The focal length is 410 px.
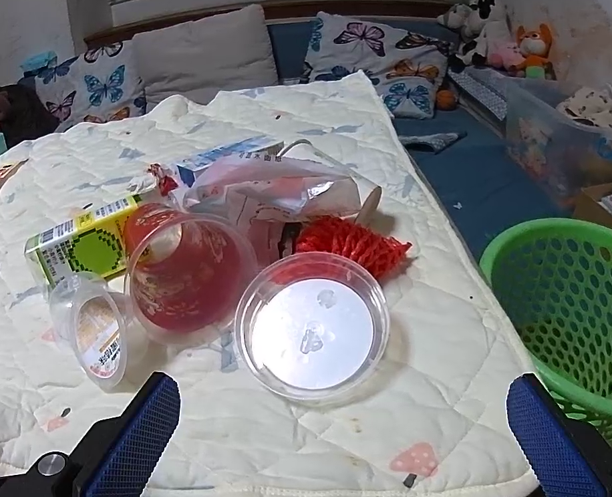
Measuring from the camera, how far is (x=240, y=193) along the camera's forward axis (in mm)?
265

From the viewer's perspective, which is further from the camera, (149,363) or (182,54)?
(182,54)

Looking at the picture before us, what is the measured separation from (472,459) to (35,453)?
272 mm

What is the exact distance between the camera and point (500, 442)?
0.645ft

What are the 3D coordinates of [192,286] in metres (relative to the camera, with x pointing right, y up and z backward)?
(-0.075, -0.025, -0.266)

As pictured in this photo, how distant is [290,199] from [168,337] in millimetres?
128

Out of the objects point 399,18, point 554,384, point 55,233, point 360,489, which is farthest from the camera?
point 399,18

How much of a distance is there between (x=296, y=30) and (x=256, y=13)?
0.192 metres

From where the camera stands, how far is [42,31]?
1.606 m

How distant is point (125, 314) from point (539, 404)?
232 millimetres

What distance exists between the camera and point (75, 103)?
159.1 cm

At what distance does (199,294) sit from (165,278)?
0.029 m

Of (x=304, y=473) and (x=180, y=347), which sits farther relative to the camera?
(x=180, y=347)

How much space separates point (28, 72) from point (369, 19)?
5.759ft

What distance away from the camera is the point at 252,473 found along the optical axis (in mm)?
196

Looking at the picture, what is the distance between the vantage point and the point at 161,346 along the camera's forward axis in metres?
0.273

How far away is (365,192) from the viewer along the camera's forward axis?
33.0cm

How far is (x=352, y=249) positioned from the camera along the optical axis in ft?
0.928

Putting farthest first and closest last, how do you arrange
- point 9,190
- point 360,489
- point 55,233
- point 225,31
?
point 225,31
point 9,190
point 55,233
point 360,489

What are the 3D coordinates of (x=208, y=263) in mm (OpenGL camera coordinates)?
(-64, -10, -267)

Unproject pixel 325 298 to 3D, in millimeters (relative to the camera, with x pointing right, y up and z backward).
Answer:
(13, -33, -268)

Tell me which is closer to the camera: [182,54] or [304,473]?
[304,473]

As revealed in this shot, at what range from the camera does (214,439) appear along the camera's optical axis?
214 millimetres
